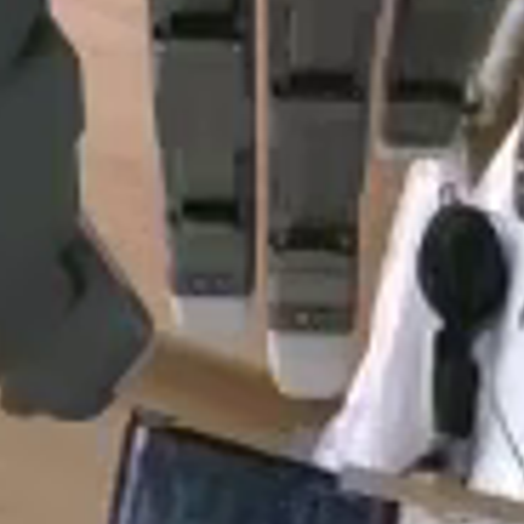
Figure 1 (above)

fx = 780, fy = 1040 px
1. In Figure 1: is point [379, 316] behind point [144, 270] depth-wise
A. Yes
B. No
B.
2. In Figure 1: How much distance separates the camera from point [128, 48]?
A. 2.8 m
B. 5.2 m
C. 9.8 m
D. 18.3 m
A.
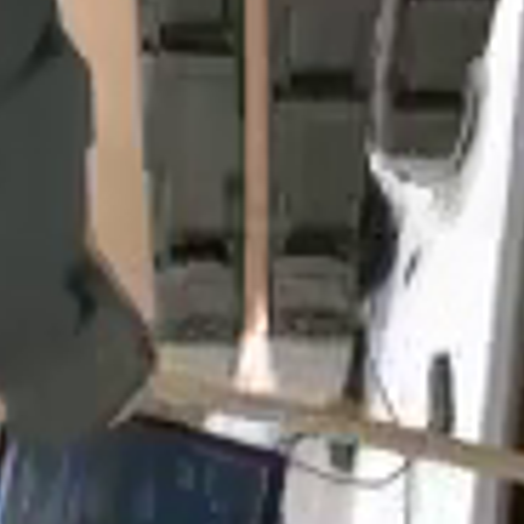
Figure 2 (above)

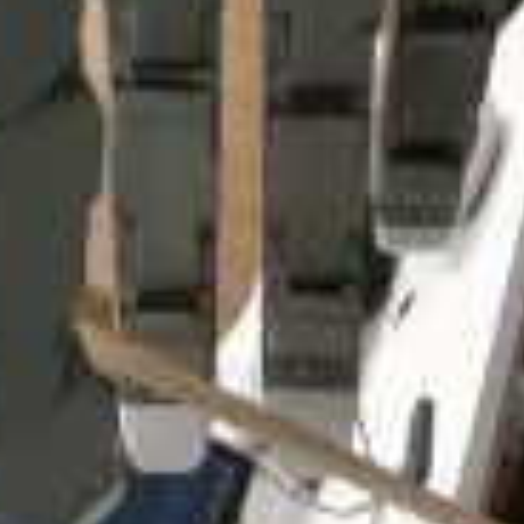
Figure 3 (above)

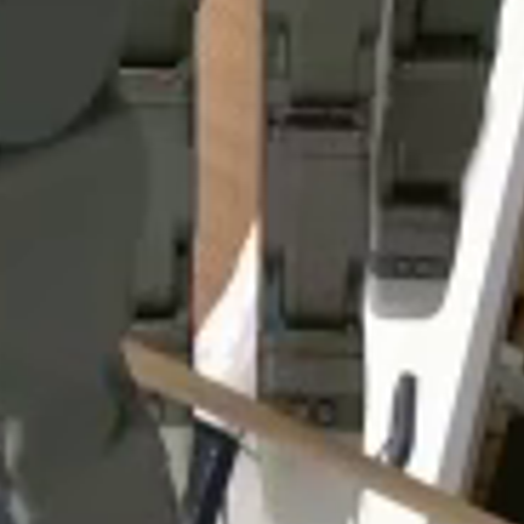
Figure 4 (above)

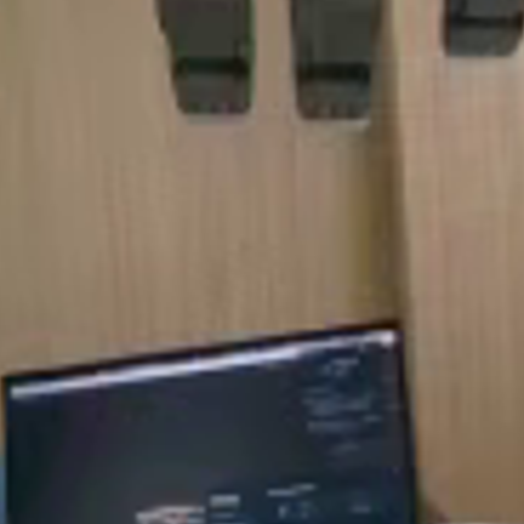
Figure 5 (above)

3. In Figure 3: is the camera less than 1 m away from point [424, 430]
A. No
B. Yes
B.
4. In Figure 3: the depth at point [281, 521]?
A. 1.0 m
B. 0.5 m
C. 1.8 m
A.
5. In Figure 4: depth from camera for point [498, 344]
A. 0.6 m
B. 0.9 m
A.
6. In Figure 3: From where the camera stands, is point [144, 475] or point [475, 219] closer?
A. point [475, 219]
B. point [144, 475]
A.
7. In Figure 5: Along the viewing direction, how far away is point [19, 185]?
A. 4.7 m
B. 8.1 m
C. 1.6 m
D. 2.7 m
D.
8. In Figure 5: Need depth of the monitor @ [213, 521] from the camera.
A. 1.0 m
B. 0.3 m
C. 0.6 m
A.
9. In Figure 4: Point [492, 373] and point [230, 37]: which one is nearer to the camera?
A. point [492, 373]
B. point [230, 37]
A.
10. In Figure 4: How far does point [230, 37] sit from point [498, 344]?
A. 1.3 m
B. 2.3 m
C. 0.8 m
B.
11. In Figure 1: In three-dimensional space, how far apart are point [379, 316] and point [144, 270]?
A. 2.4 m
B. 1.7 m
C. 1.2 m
B.
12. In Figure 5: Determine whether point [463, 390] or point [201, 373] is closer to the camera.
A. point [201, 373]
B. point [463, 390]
A.
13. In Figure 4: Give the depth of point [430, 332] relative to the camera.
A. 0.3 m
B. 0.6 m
B.
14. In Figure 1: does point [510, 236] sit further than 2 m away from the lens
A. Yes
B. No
B.
